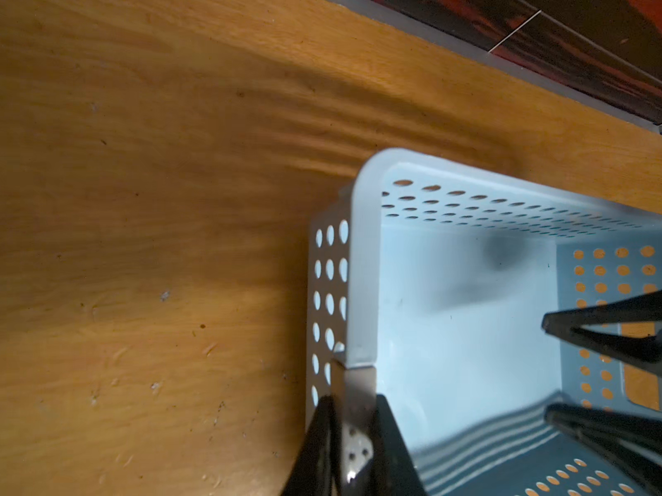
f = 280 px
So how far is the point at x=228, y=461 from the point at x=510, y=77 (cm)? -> I'd say 41.6 cm.
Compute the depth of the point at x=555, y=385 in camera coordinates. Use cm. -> It's about 26.3 cm away.
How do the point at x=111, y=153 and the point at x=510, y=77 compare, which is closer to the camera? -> The point at x=111, y=153 is nearer the lens.
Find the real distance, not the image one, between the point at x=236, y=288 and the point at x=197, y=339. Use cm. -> Close to 3.2 cm.
